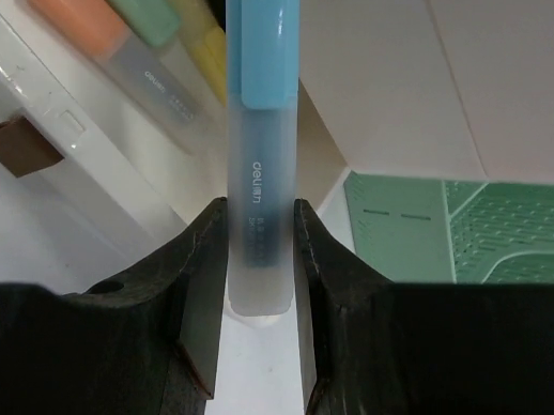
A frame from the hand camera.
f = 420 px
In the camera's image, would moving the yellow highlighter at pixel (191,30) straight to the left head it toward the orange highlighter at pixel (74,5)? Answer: Yes
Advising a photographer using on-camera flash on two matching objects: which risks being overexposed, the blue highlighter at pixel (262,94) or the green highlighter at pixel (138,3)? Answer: The blue highlighter
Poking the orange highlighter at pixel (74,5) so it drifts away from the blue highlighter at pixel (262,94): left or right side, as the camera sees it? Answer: Right
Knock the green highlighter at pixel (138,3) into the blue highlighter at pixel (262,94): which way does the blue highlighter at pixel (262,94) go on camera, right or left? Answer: Right
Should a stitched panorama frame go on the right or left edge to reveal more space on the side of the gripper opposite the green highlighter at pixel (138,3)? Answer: Right
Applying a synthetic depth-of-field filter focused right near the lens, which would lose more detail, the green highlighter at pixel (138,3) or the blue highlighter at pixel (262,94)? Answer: The green highlighter
